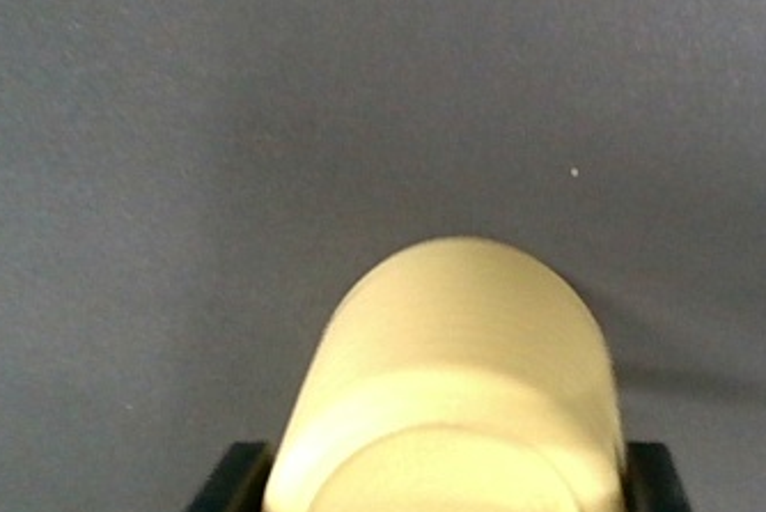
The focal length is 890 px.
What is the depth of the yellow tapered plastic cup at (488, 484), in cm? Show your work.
Actual span ≈ 5.4 cm
Endpoints: (269, 484), (620, 484)
Span in the image = 620 − 269 = 351 px
Depth = focal length × actual span / span in the image = 890 × 5.4 / 351 = 13.7 cm
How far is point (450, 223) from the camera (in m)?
0.216
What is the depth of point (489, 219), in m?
0.216
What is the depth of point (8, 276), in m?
0.216
